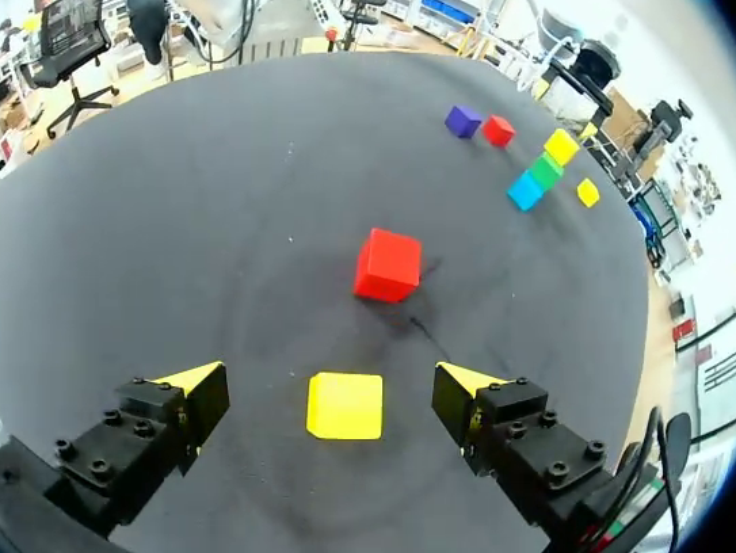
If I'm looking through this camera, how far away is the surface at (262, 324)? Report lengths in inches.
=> Somewhere near 5.9 in.
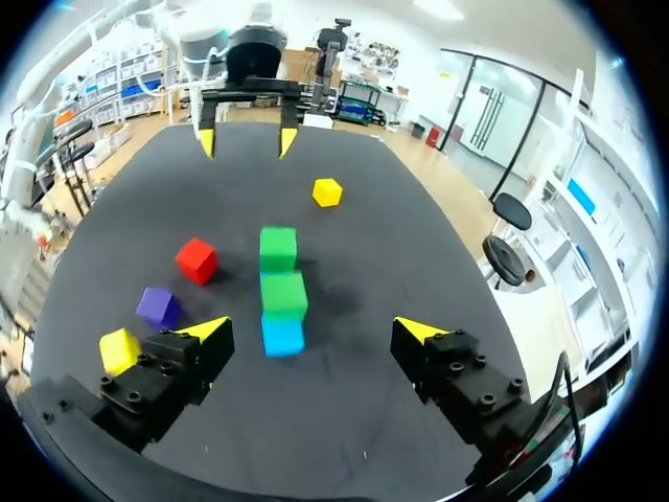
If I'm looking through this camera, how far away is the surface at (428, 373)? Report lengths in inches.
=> Somewhere near 2.5 in.
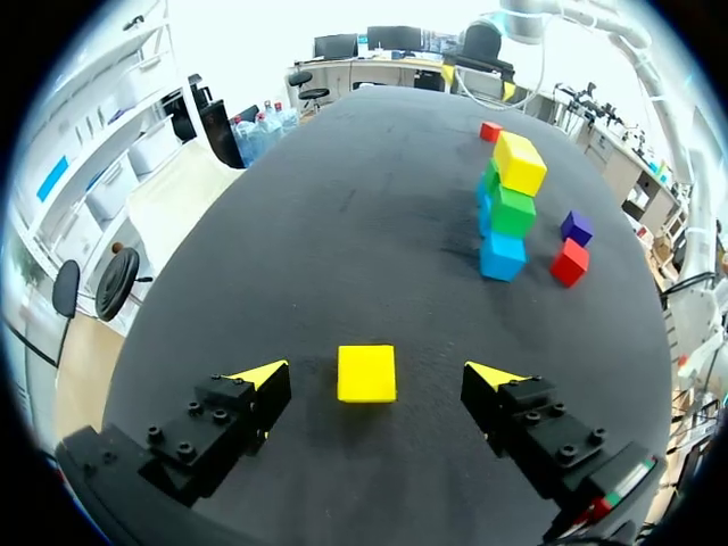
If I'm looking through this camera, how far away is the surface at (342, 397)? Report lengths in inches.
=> Somewhere near 4.4 in.
